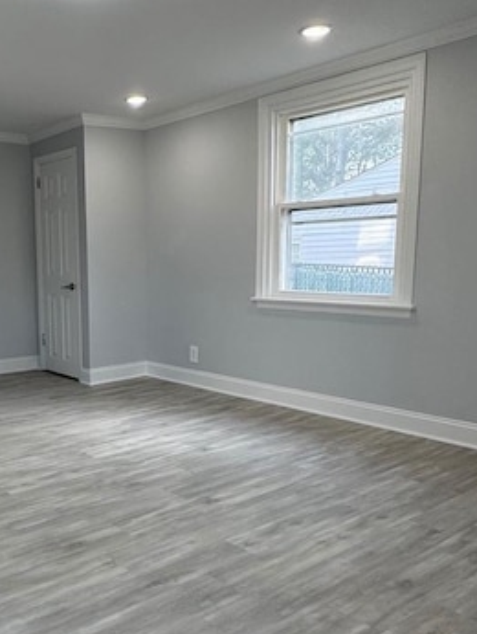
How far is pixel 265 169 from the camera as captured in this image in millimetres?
5281

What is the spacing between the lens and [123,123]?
5976 millimetres

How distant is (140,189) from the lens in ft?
20.3

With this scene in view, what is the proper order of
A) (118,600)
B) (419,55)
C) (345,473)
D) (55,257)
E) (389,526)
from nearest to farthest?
(118,600) → (389,526) → (345,473) → (419,55) → (55,257)

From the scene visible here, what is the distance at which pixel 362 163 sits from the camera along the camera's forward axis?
4825 millimetres

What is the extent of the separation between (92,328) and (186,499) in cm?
303

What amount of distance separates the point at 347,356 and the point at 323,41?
6.98 feet

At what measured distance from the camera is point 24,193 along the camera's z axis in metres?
6.47

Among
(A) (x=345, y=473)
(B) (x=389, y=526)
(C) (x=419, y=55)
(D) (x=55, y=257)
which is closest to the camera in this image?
(B) (x=389, y=526)

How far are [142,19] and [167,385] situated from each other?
131 inches

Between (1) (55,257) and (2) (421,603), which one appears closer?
(2) (421,603)

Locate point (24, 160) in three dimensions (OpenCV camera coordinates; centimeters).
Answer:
(-229, -165, 647)

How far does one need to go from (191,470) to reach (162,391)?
215 cm

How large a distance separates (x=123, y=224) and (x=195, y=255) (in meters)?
0.80

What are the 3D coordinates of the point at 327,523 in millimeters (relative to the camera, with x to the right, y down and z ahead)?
(375, 962, 3016)

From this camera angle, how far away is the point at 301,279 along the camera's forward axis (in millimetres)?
5220

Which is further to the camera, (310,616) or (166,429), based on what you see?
(166,429)

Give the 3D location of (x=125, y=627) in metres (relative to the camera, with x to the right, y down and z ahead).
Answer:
(-0.39, 1.05, 2.03)

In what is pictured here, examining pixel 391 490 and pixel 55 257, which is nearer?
pixel 391 490

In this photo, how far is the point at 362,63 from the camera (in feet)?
15.4

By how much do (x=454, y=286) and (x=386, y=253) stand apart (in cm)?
54

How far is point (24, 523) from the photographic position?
9.10ft

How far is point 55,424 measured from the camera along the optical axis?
4505 mm
